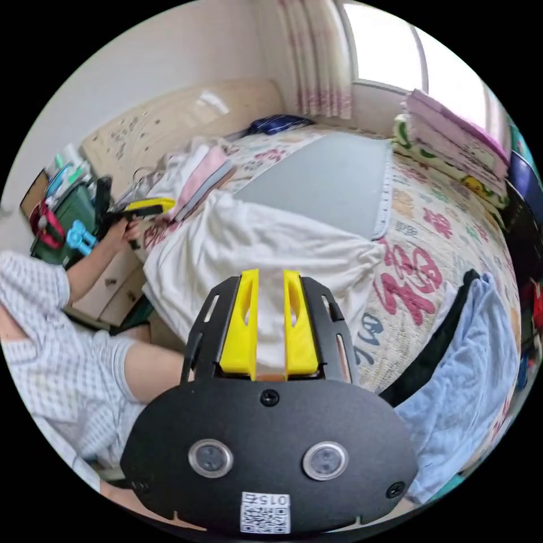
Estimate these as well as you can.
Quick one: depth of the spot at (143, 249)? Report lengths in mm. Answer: 649
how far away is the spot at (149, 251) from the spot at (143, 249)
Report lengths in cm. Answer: 7.1
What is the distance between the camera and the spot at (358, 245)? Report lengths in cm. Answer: 44.1
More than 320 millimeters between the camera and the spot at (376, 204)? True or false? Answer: true
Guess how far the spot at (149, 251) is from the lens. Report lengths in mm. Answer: 624
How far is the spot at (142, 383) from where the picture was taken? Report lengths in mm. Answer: 307
